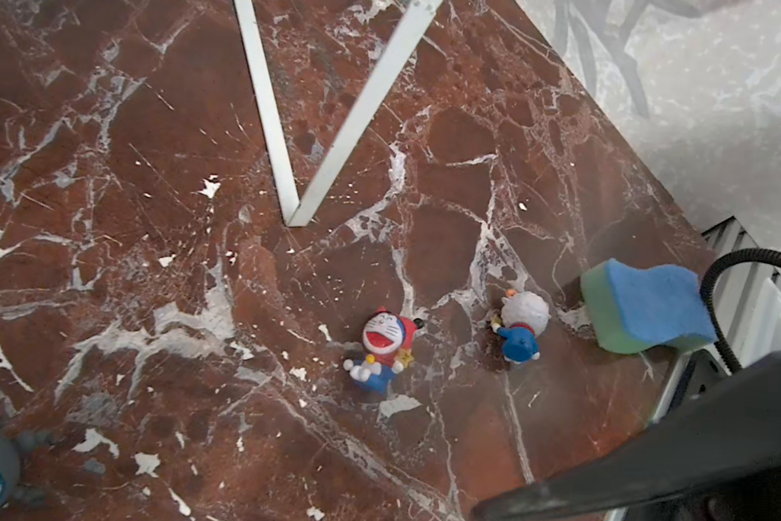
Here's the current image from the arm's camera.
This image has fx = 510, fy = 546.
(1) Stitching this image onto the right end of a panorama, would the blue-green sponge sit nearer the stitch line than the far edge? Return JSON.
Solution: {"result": "no"}
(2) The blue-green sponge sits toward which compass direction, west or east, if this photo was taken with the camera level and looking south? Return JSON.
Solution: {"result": "west"}
